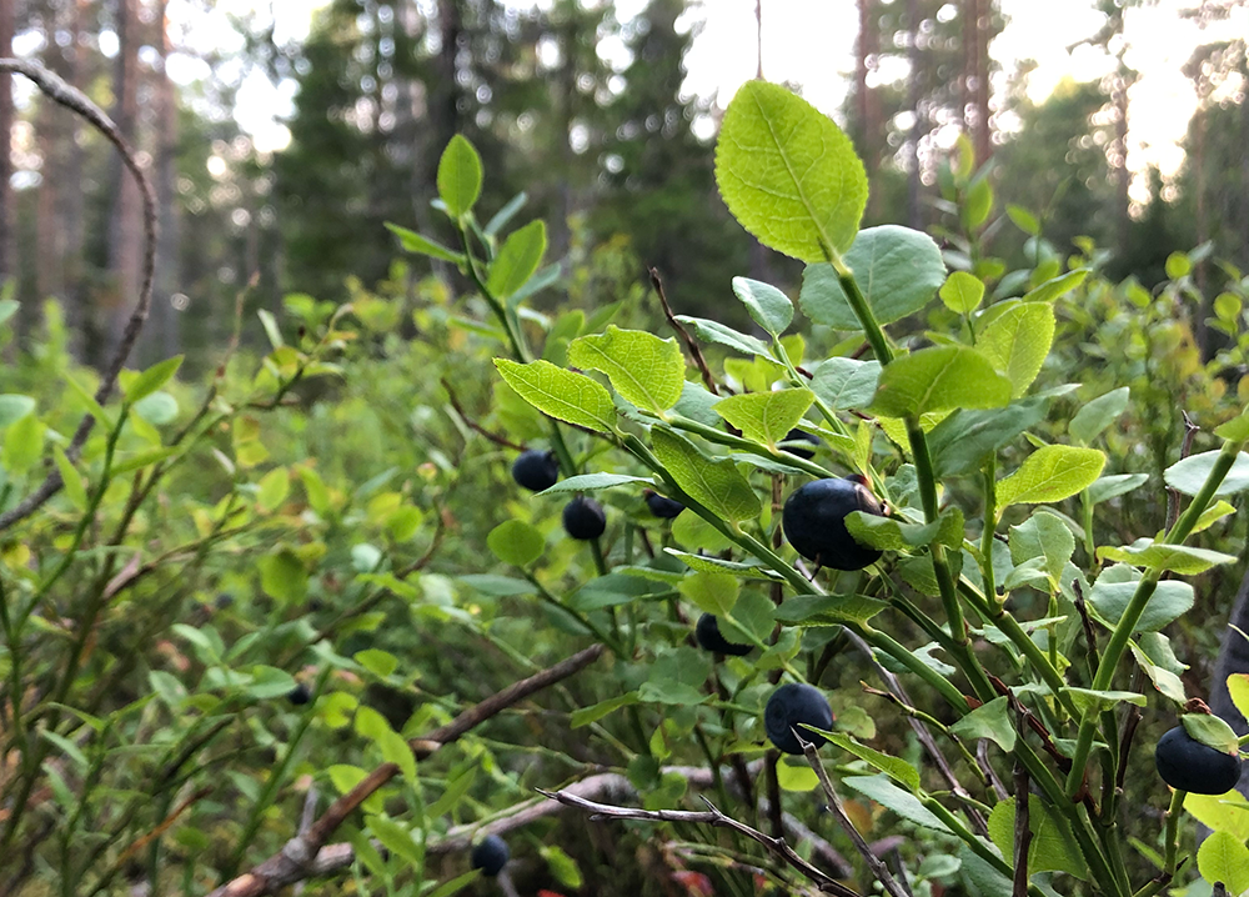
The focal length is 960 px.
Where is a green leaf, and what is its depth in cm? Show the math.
Pixel: (788, 173)
Opposite edges: (737, 91), (839, 252)
Size in the image = sqrt((839 - 737)^2 + (252 - 91)^2) = 191 px
Real size: about 1.5 cm
Depth = focal length * real size / size in the image = 960 * 1.5 / 191 = 7.5 cm
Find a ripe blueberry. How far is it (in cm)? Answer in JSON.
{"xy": [829, 522], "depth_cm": 8.9}
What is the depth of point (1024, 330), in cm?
8.2
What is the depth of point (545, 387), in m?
0.087
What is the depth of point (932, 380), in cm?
7.2
